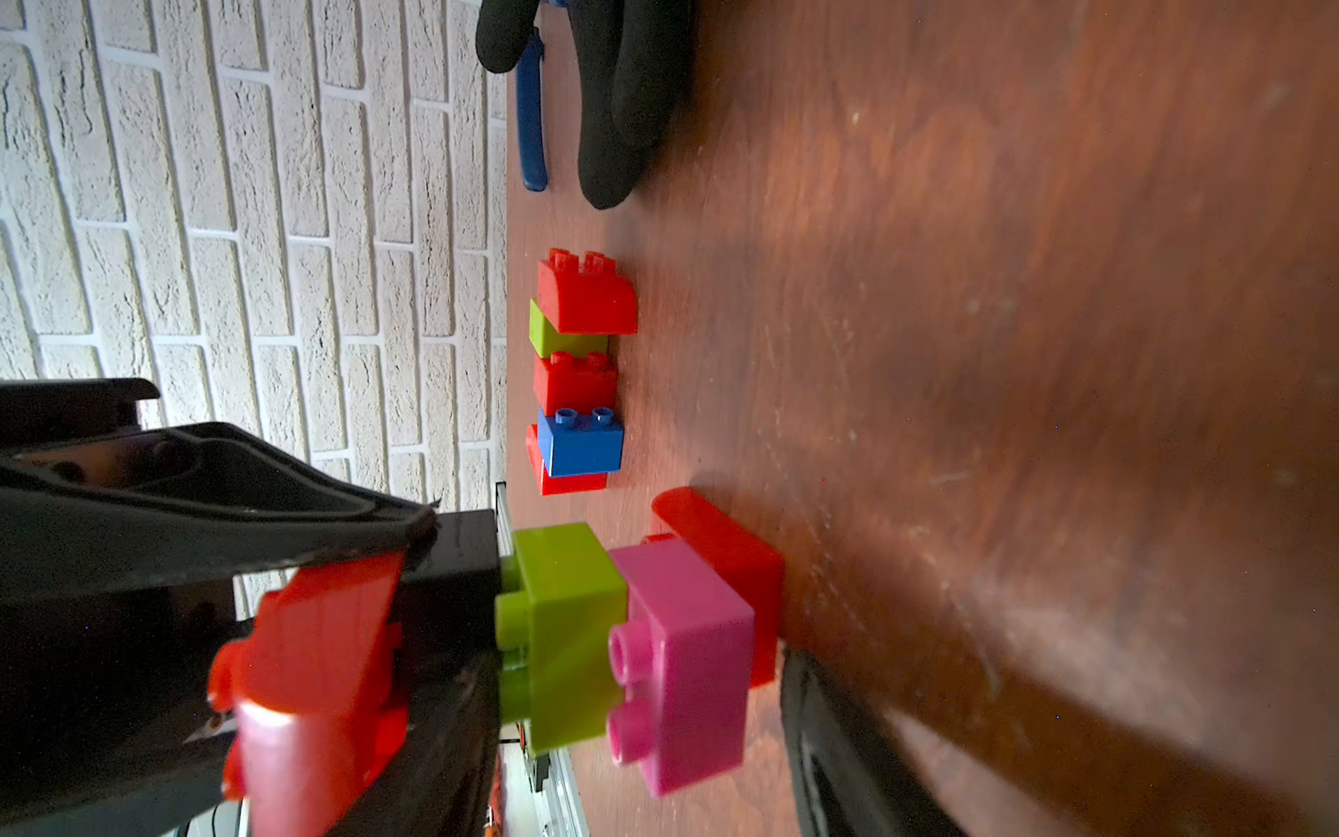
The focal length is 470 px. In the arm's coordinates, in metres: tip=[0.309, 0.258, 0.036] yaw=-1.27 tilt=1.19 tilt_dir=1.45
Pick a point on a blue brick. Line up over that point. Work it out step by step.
Blue brick: at (579, 440)
Where the gripper would land: (649, 678)
Error right in the picture: about -0.107 m
Error up in the picture: about 0.031 m
Picture right, in the arm's axes = (cos(yaw), sin(yaw)) = (cos(-1.27), sin(-1.27)) = (0.296, -0.955)
Picture up, in the arm's axes = (-sin(yaw), cos(yaw)) = (0.955, 0.296)
Move = error right * picture right + error up * picture up = -0.107 * (0.296, -0.955) + 0.031 * (0.955, 0.296) = (-0.002, 0.111) m
New position = tip + move = (0.309, 0.258) + (-0.002, 0.111) = (0.307, 0.369) m
Length of the move = sqrt((-0.002)^2 + 0.111^2) = 0.111 m
Lined up already (within 0.02 m)? 0.111 >= 0.02, so no
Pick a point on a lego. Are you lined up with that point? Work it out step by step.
Lego: at (681, 649)
Where the gripper would land: (649, 678)
Error right in the picture: about 0.013 m
Error up in the picture: about 0.013 m
Picture right, in the arm's axes = (cos(yaw), sin(yaw)) = (cos(-1.27), sin(-1.27)) = (0.296, -0.955)
Picture up, in the arm's axes = (-sin(yaw), cos(yaw)) = (0.955, 0.296)
Move = error right * picture right + error up * picture up = 0.013 * (0.296, -0.955) + 0.013 * (0.955, 0.296) = (0.016, -0.009) m
New position = tip + move = (0.309, 0.258) + (0.016, -0.009) = (0.325, 0.249) m
Length of the move = sqrt(0.016^2 + (-0.009)^2) = 0.018 m
Lined up (within 0.02 m)? 0.018 < 0.02, so yes
